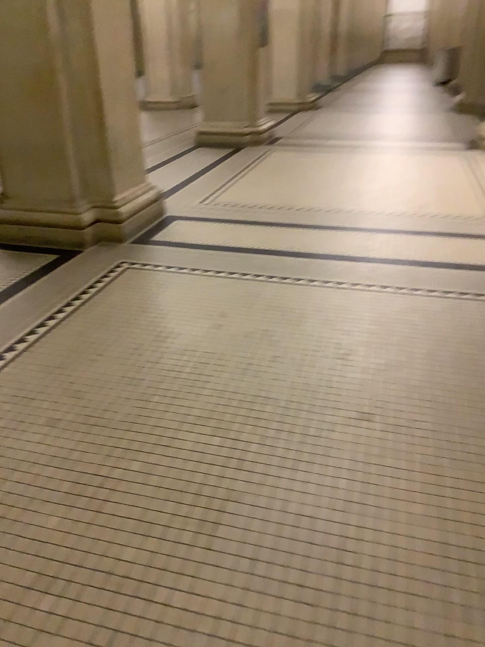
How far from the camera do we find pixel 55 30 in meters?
3.13

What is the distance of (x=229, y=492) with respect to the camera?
159cm

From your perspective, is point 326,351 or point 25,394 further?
point 326,351

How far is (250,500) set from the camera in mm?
1562

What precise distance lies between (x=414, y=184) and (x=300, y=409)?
11.1 feet

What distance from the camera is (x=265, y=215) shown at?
409cm

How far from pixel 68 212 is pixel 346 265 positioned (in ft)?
6.20

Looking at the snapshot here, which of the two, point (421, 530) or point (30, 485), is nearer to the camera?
point (421, 530)

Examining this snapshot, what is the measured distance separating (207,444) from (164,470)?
173 mm

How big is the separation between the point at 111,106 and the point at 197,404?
2305 millimetres

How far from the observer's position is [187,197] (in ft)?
14.8

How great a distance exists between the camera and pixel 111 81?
3.37 m

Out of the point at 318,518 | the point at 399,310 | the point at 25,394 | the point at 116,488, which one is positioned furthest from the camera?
the point at 399,310

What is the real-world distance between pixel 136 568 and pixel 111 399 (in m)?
0.78

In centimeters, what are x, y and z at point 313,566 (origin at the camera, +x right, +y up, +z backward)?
(18, -63, -136)

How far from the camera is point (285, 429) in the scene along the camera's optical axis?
6.05 feet

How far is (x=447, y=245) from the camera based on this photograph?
3.39 metres

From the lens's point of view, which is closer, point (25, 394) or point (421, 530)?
point (421, 530)

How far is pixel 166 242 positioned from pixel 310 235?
98 cm

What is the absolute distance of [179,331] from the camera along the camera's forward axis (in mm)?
2502

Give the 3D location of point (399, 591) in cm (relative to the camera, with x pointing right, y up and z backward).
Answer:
(38, -66, -129)

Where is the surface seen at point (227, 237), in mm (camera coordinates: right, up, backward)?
(-97, 540, -3662)

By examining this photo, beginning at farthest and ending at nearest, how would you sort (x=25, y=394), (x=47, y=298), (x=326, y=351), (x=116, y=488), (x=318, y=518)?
(x=47, y=298), (x=326, y=351), (x=25, y=394), (x=116, y=488), (x=318, y=518)
